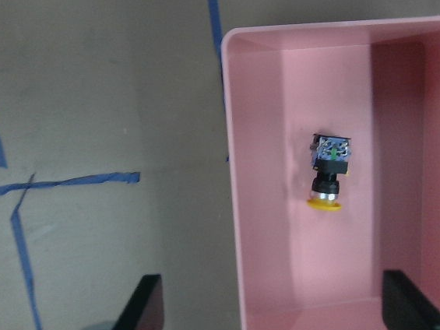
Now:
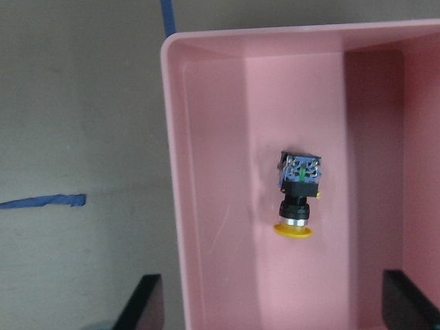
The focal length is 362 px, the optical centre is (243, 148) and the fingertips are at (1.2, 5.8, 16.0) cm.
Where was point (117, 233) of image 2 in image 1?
[166, 207]
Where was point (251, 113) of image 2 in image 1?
[287, 99]
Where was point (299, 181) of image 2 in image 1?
[330, 159]
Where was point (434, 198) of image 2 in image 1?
out of view
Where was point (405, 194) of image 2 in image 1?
[424, 175]
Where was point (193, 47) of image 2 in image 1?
[245, 41]
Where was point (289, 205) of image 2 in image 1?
[321, 181]
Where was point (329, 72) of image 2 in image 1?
[357, 63]
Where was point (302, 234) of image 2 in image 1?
[333, 207]
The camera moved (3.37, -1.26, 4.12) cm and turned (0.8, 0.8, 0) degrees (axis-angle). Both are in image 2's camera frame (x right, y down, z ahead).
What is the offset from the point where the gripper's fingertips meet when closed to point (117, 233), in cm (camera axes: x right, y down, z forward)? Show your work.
Match in image 1: (166, 207)
Lens distortion: small
Without the rotation = (166, 207) rotated by (-0.8, -0.8, 0) degrees = (161, 212)
Shift in x = 161 - 117 = 44 px
Pixels from centre = 161 - 243 = -82 px
Depth = (focal length * move right - pixels from centre * move ahead) / shift = (362 * 3.37 - (-82) * 4.12) / 44 = (1219.94 - (-337.84)) / 44 = 1557.78 / 44 = 35.4 cm
Right of the camera = (x - centre x) * depth / focal length = (117 - 243) * 35.4 / 362 = -12.3 cm
Down from the camera = (y - centre y) * depth / focal length = (233 - 148) * 35.4 / 362 = 8.3 cm
From the fingertips = (right, down, depth) - fingertips = (-12.3, 8.3, 35.4) - (1.2, 5.8, 16.0) = (-13.5, 2.5, 19.4) cm
Between the fingers? no
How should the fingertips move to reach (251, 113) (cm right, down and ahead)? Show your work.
Match in image 1: (287, 99)
Lens distortion: small
Without the rotation = (287, 99) rotated by (-0.8, -0.8, 0) degrees = (282, 104)
Shift in x = 282 - 251 = 31 px
Pixels from centre = 282 - 243 = 39 px
Depth = (focal length * move right - pixels from centre * move ahead) / shift = (362 * 3.37 - 39 * 4.12) / 31 = (1219.94 - 160.68) / 31 = 1059.26 / 31 = 34.2 cm
Right of the camera = (x - centre x) * depth / focal length = (251 - 243) * 34.2 / 362 = 0.8 cm
Down from the camera = (y - centre y) * depth / focal length = (113 - 148) * 34.2 / 362 = -3.3 cm
From the fingertips = (right, down, depth) - fingertips = (0.8, -3.3, 34.2) - (1.2, 5.8, 16.0) = (-0.4, -9.1, 18.2) cm
Between the fingers? no
